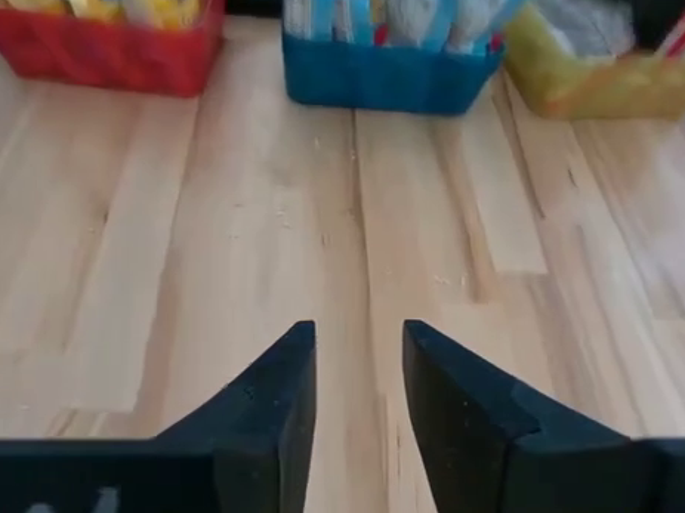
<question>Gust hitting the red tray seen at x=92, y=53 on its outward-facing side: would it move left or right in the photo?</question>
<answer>right</answer>
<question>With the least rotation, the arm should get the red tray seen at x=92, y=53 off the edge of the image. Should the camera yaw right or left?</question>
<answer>right</answer>
